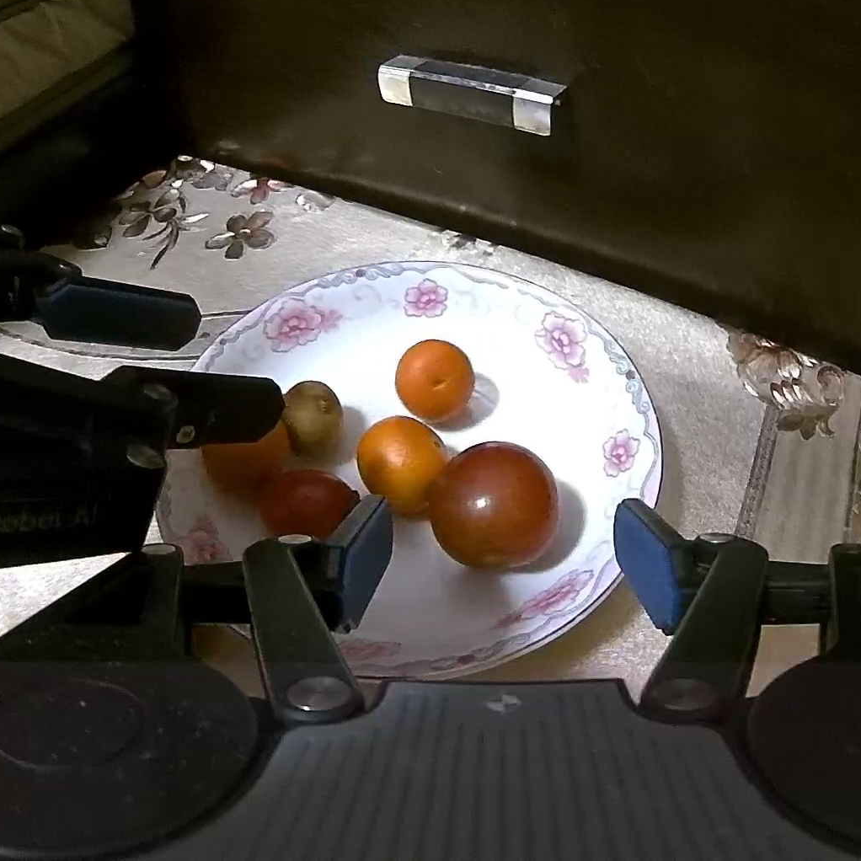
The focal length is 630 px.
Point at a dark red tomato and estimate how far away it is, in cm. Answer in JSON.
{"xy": [495, 497], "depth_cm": 18.3}
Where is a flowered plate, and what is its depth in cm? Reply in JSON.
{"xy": [556, 387], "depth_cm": 25.0}
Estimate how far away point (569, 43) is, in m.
0.24
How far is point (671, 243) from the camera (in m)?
0.29
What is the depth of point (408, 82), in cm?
26.9
